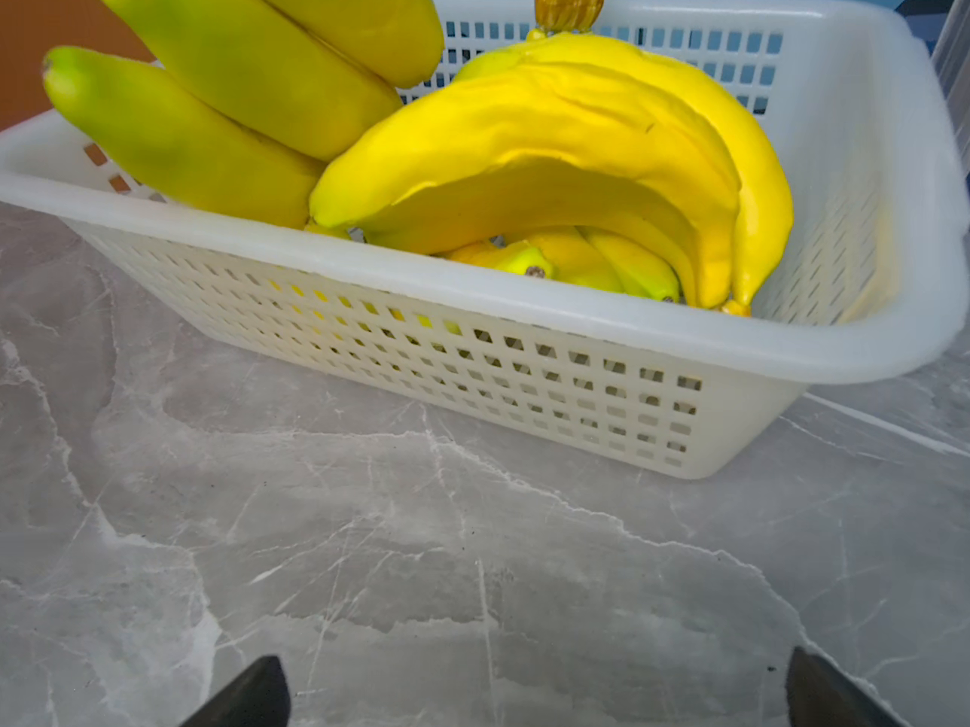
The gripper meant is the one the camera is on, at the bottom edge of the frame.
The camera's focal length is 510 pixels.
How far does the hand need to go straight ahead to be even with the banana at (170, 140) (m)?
Approximately 0.099 meters.
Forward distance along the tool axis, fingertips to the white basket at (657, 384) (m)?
About 0.072 meters along the axis.
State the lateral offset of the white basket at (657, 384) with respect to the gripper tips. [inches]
Just about 1.3 inches to the right.
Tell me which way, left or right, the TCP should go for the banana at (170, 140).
Should be left.
